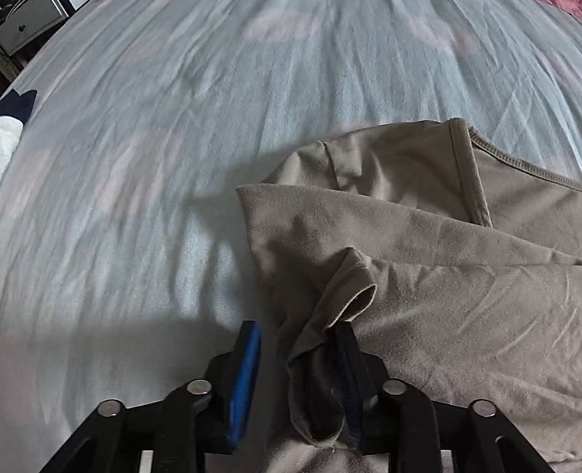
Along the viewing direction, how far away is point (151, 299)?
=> around 14.4 cm
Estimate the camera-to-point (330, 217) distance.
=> around 13.5 cm
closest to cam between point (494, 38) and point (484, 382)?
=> point (484, 382)
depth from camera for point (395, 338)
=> around 11.4 cm
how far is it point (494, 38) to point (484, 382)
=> around 30.5 cm
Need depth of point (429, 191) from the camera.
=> around 14.1 cm
